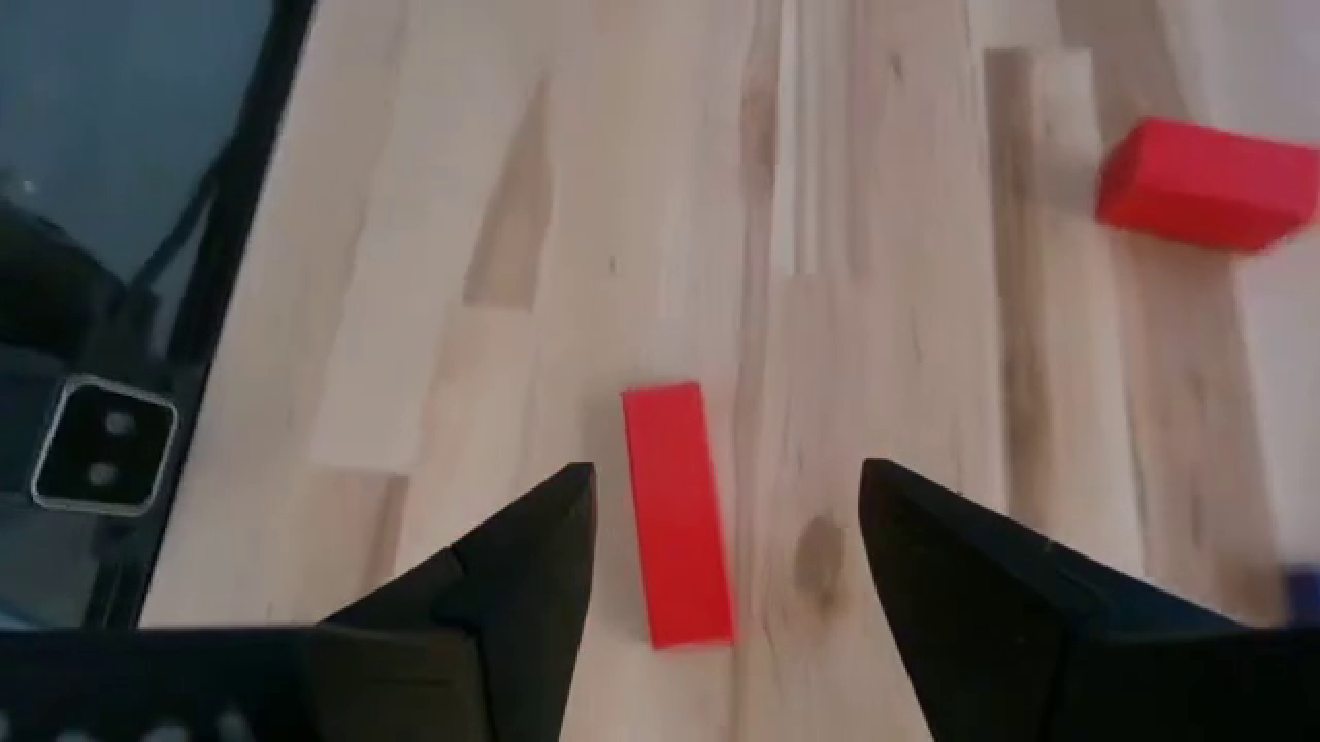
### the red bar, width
about 29 mm

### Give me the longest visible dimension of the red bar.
about 90 mm

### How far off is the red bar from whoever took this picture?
about 231 mm

